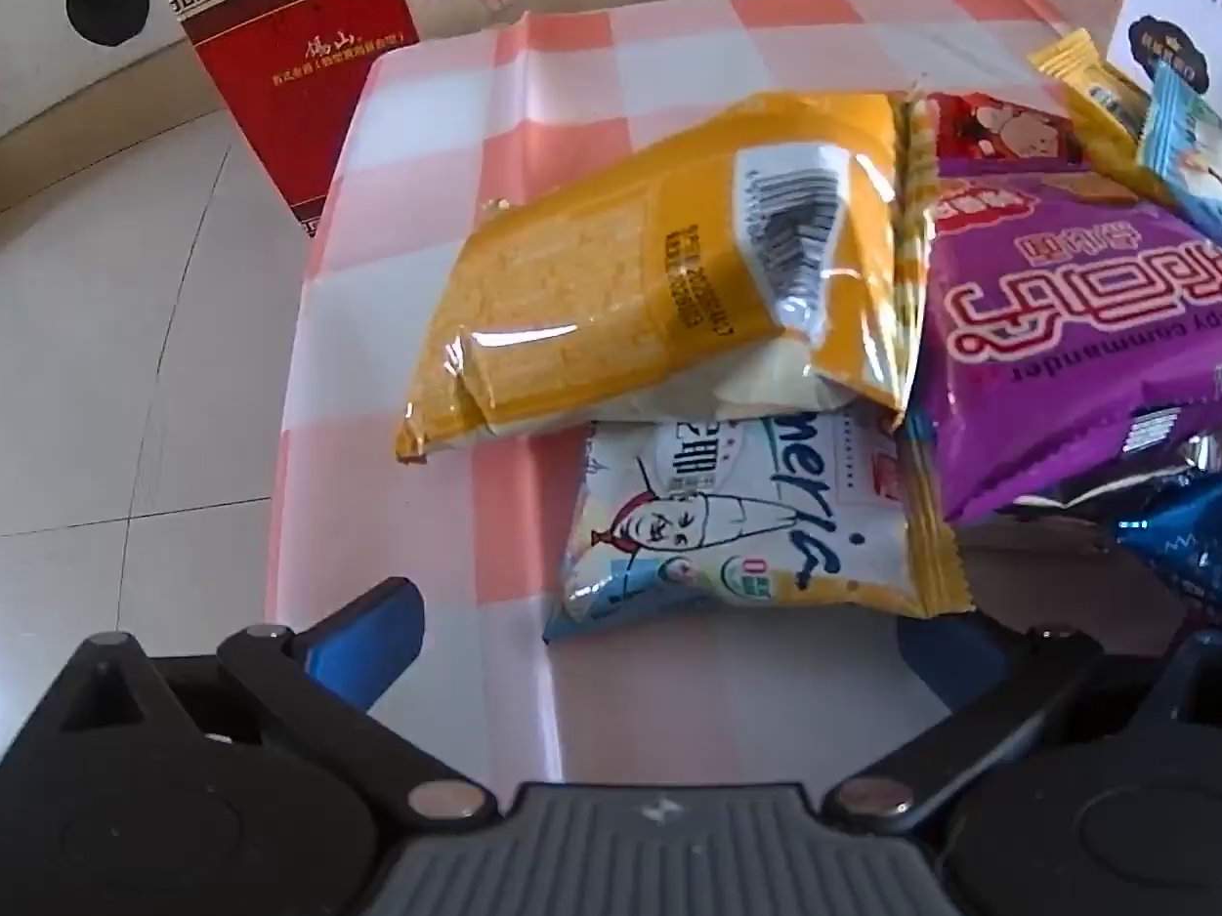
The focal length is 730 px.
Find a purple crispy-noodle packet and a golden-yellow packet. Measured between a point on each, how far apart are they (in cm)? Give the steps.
Purple crispy-noodle packet: pixel (1089, 333), depth: about 10.1 cm
Golden-yellow packet: pixel (720, 275), depth: about 11.8 cm
Difference across the image: about 6.0 cm
Depth difference = 11.8 - 10.1 = 1.7 cm
Distance = sqrt(difference across the image^2 + depth difference^2) = sqrt(6.0^2 + 1.7^2) = 6.2 cm
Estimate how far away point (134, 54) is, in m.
0.665
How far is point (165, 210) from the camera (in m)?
0.683
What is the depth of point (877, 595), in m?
0.119
